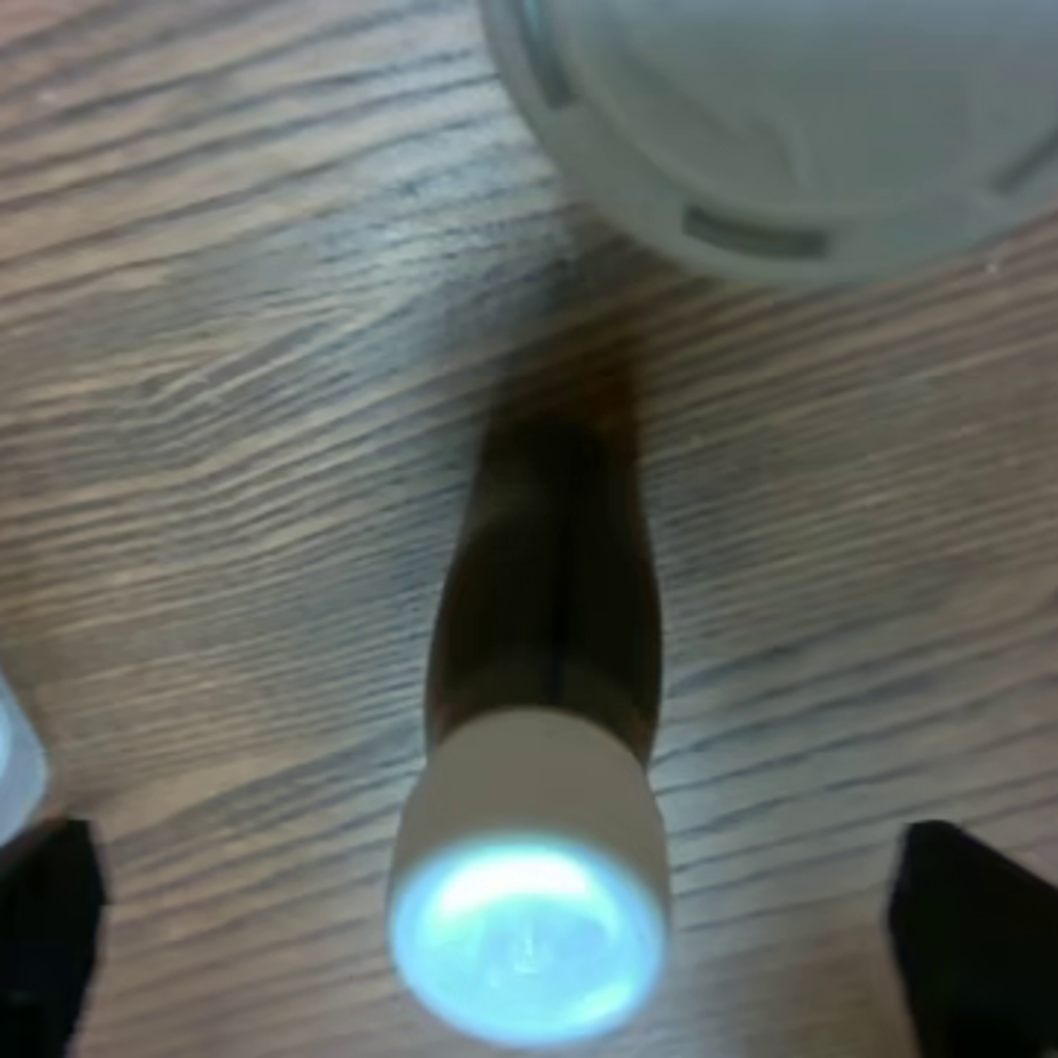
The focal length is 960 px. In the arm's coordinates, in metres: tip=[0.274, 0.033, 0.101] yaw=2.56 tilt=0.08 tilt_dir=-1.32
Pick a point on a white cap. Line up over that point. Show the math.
White cap: at (527, 900)
Where the gripper would land: (480, 875)
Error right in the image ≈ 0.004 m
Error up in the image ≈ -0.001 m
Image right, in the arm's axes = (cos(yaw), sin(yaw)) = (cos(2.56), sin(2.56)) = (-0.836, 0.549)
Image up, in the arm's axes = (-sin(yaw), cos(yaw)) = (-0.549, -0.836)
Move = error right × image right + error up × image up = 0.004 × (-0.836, 0.549) + (-0.001) × (-0.549, -0.836) = (-0.003, 0.003) m
Goal = tip + move = (0.274, 0.033) + (-0.003, 0.003) = (0.271, 0.036) m
Length of the move = √((-0.003)² + 0.003²) = 0.004 m
Lined up to begin with (within 0.02 m)? 0.004 < 0.02, so yes
